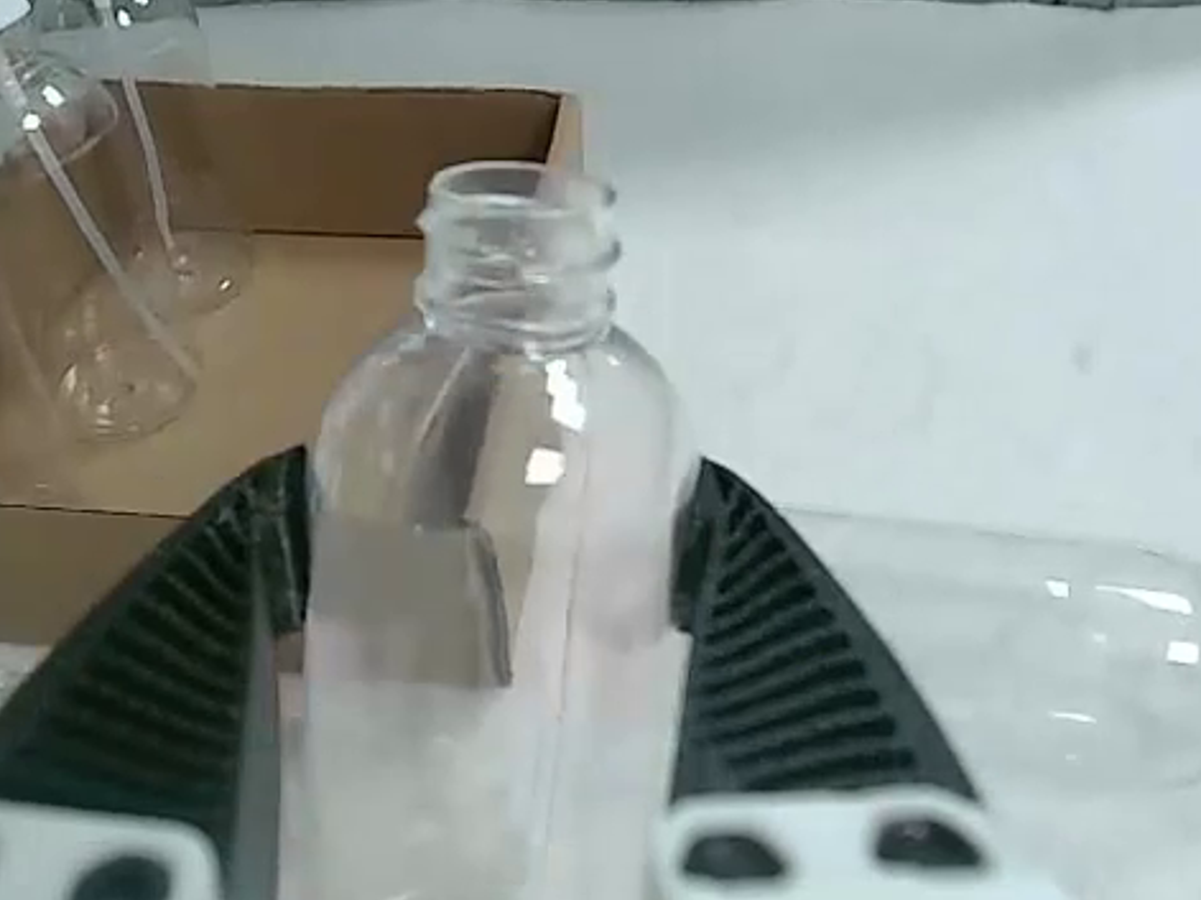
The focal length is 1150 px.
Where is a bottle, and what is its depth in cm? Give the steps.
Pixel: (516, 689)
Opposite edges: (314, 540), (669, 551)
Size in pixels = √((669 - 314)² + (551 - 540)²) = 355 px
Real size ≈ 3.9 cm
Depth = focal length · real size / size in pixels = 1150 · 3.9 / 355 = 12.6 cm
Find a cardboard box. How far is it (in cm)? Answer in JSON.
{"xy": [327, 166], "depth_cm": 36.9}
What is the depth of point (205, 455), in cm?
31.5
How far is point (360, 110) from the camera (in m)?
0.357
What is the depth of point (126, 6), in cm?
30.6
